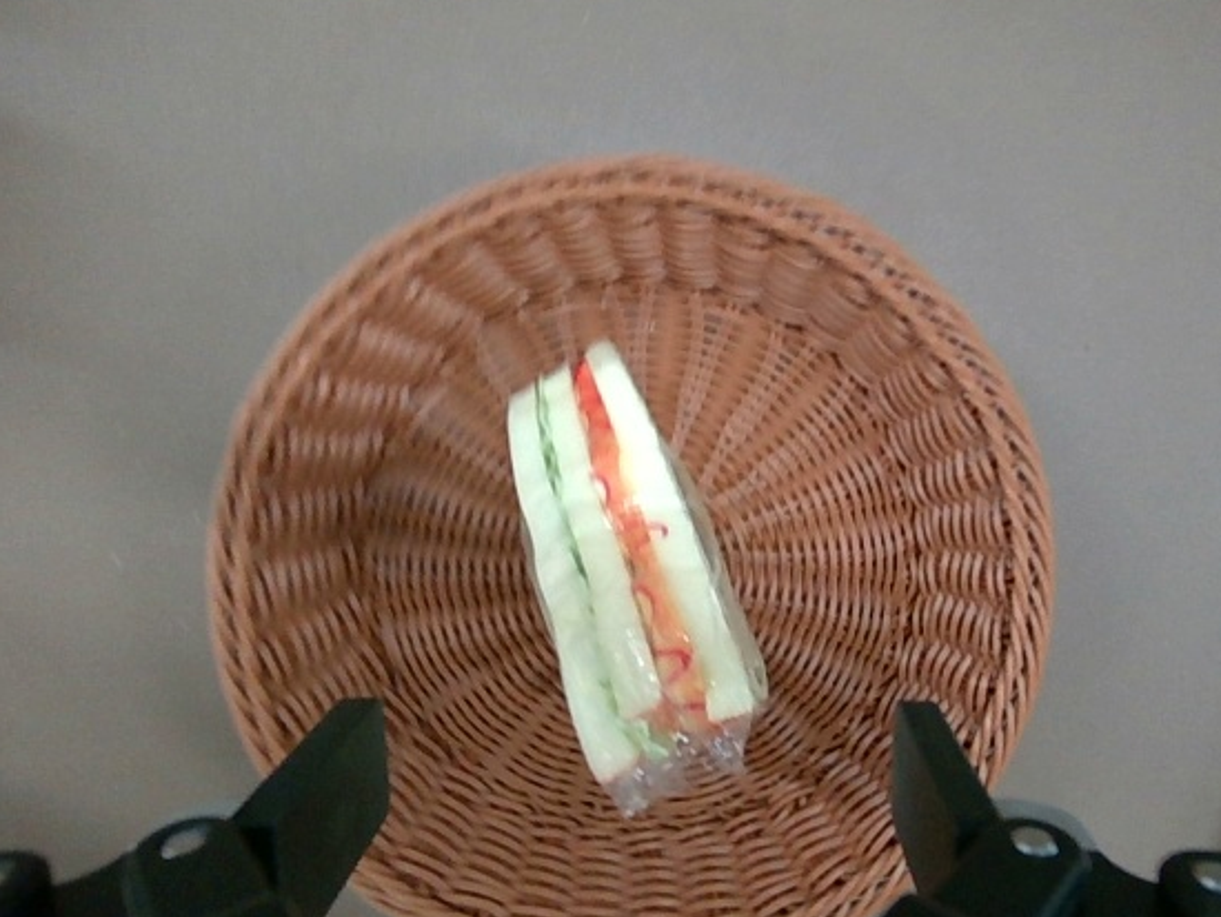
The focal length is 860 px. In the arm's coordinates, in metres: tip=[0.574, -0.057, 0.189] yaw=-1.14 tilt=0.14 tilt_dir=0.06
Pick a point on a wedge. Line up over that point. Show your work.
Wedge: pixel (636, 578)
Where the gripper would land: (651, 621)
Gap right in the image ≈ -0.004 m
Gap up in the image ≈ 0.011 m
Image right, in the arm's axes = (cos(yaw), sin(yaw)) = (cos(-1.14), sin(-1.14)) = (0.418, -0.909)
Image up, in the arm's axes = (-sin(yaw), cos(yaw)) = (0.909, 0.418)
Move = gap right * image right + gap up * image up = -0.004 * (0.418, -0.909) + 0.011 * (0.909, 0.418) = (0.008, 0.008) m
New position = tip + move = (0.574, -0.057) + (0.008, 0.008) = (0.582, -0.049) m
Distance to move = sqrt(0.008^2 + 0.008^2) = 0.011 m
Lined up to begin with (within 0.02 m)? 0.011 < 0.02, so yes
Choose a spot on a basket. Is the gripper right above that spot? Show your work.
Basket: pixel (327, 451)
Where the gripper would land: (651, 621)
Gap right in the image ≈ -0.117 m
Gap up in the image ≈ 0.044 m
Image right, in the arm's axes = (cos(yaw), sin(yaw)) = (cos(-1.14), sin(-1.14)) = (0.418, -0.909)
Image up, in the arm's axes = (-sin(yaw), cos(yaw)) = (0.909, 0.418)
Move = gap right * image right + gap up * image up = -0.117 * (0.418, -0.909) + 0.044 * (0.909, 0.418) = (-0.009, 0.125) m
New position = tip + move = (0.574, -0.057) + (-0.009, 0.125) = (0.565, 0.068) m
Distance to move = sqrt((-0.009)^2 + 0.125^2) = 0.125 m
Lined up (within 0.02 m)? 0.125 >= 0.02, so no
